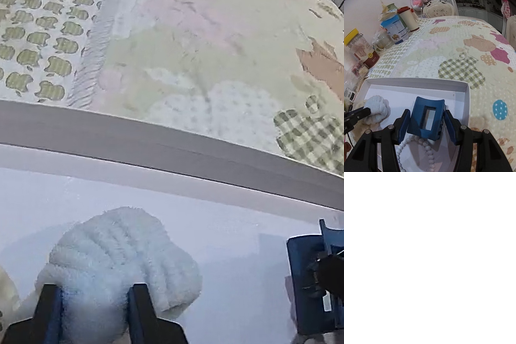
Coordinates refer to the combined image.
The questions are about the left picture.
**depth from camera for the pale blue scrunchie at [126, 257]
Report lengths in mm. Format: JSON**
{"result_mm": 127}

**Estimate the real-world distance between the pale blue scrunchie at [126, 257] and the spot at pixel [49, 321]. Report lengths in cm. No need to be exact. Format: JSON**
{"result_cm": 5}

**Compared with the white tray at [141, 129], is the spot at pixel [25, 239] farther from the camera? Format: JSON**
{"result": false}

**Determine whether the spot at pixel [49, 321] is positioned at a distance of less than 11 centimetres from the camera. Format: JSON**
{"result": true}

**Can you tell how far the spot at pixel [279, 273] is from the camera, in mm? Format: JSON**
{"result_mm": 196}

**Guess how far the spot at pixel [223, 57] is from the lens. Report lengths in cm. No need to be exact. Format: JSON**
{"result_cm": 30}

